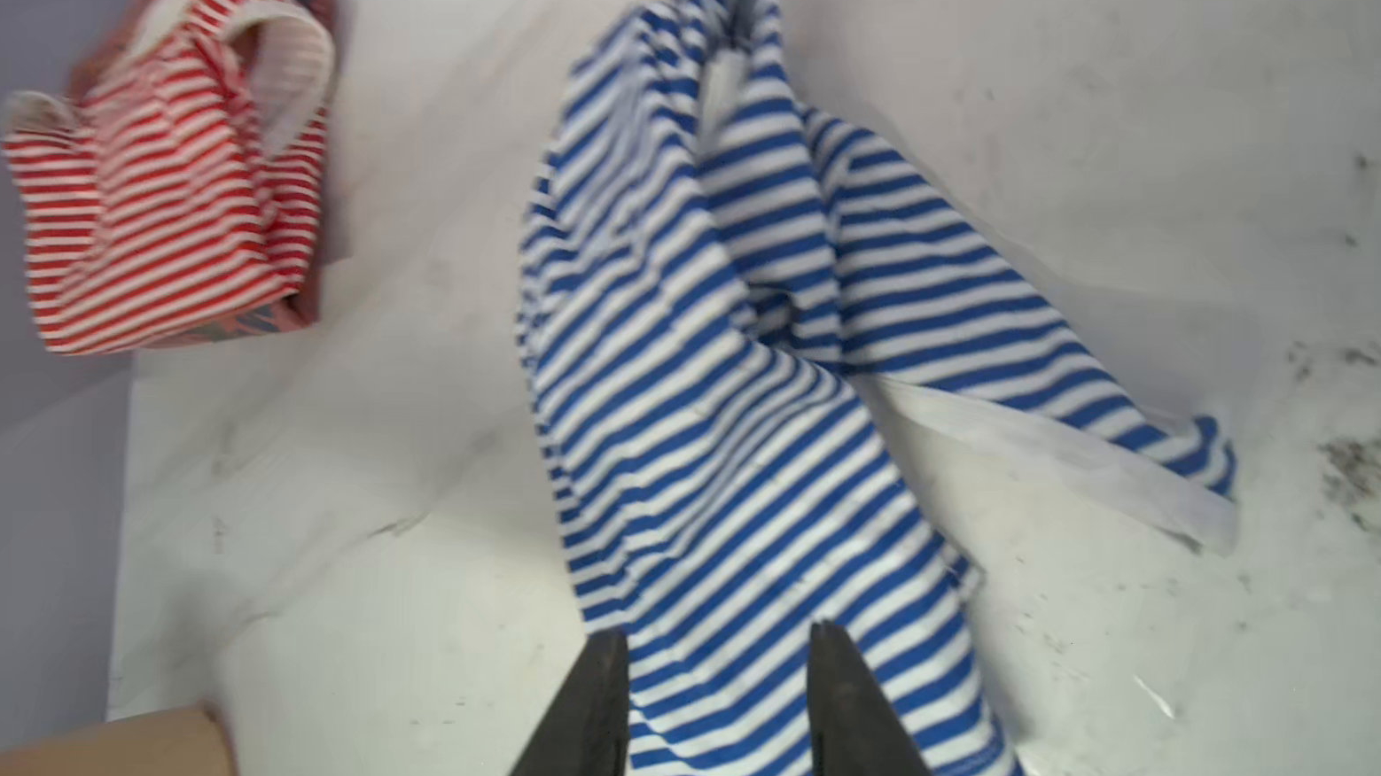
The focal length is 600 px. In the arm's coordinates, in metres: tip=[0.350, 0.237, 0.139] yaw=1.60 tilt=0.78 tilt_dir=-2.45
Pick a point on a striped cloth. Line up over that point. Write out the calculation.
Striped cloth: at (718, 358)
Going straight down, the gripper lands at: (881, 532)
Error right in the picture ≈ -0.029 m
Error up in the picture ≈ 0.048 m
Picture right, in the arm's axes = (cos(yaw), sin(yaw)) = (cos(1.60), sin(1.60)) = (-0.029, 1.000)
Picture up, in the arm's axes = (-sin(yaw), cos(yaw)) = (-1.000, -0.029)
Move = error right × picture right + error up × picture up = -0.029 × (-0.029, 1.000) + 0.048 × (-1.000, -0.029) = (-0.047, -0.030) m
Goal = tip + move = (0.350, 0.237) + (-0.047, -0.030) = (0.303, 0.207) m
Distance to move = √((-0.047)² + (-0.030)²) = 0.056 m
Lined up to begin with (within 0.02 m)? 0.056 ≥ 0.02, so no
